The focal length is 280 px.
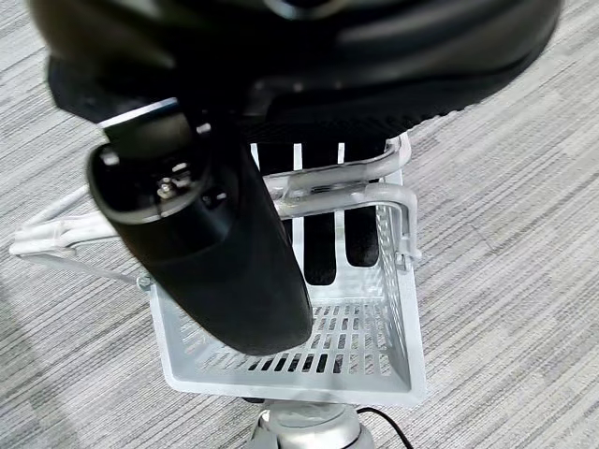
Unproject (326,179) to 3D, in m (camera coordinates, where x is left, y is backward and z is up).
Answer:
(-0.010, -0.103, 0.019)

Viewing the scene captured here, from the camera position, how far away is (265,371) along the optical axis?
1.026ft

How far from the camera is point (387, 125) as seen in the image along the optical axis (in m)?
0.066

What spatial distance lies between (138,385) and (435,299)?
0.628 meters

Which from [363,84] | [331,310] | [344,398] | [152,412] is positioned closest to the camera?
[363,84]

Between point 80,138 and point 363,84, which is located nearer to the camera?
point 363,84

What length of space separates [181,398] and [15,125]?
77.4 cm

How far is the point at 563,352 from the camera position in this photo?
21.52 inches

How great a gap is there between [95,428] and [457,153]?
0.951m

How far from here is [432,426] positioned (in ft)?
1.740

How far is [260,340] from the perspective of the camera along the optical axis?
0.072 meters

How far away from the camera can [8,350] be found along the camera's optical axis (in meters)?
0.585

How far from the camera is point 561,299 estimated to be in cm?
56.7

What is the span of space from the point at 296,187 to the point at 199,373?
28.0cm

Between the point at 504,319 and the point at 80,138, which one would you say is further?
the point at 80,138

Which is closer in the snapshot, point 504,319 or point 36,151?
point 504,319

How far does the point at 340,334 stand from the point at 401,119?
1.071 ft

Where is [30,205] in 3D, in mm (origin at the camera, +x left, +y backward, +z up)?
(623, -652, 61)

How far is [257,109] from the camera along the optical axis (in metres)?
0.052

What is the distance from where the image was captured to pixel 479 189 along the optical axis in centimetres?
62.1

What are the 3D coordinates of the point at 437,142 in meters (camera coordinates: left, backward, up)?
(-0.318, -0.647, 0.204)

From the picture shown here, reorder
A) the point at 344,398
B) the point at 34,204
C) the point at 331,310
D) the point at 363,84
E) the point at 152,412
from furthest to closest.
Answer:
1. the point at 34,204
2. the point at 152,412
3. the point at 331,310
4. the point at 344,398
5. the point at 363,84

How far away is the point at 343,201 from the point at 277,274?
0.052 m
